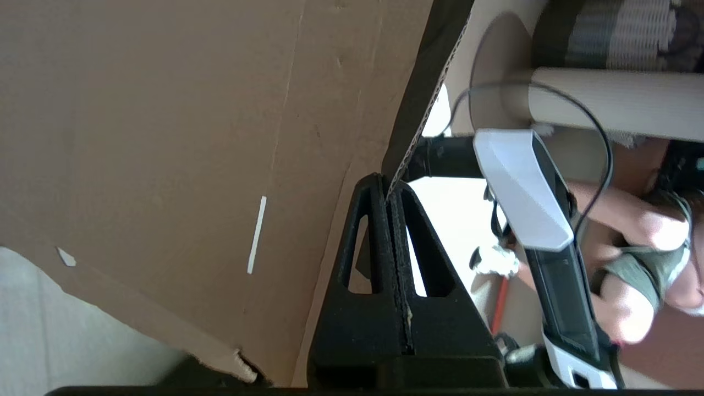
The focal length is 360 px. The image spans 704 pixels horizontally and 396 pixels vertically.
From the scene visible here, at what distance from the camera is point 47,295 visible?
19.44 inches

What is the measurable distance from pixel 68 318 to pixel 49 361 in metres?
0.064

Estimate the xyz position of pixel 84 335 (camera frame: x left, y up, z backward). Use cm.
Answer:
(40.4, -20.2, -53.7)

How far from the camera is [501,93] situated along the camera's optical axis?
1.169 m

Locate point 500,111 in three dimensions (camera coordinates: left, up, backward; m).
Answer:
(-0.494, 0.302, -1.188)

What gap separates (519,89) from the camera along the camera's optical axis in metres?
1.199

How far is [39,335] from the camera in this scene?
0.498m

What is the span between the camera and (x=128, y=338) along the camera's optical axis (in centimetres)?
58.3

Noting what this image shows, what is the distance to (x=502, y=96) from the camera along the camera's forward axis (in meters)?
1.178

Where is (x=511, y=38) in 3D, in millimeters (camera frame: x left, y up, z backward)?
(-508, 525, -1139)

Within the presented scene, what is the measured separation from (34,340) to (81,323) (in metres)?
0.053

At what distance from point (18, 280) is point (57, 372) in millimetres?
156

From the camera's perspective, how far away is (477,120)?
3.601 feet

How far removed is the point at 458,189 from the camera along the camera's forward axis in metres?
1.100

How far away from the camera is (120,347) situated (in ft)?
1.890
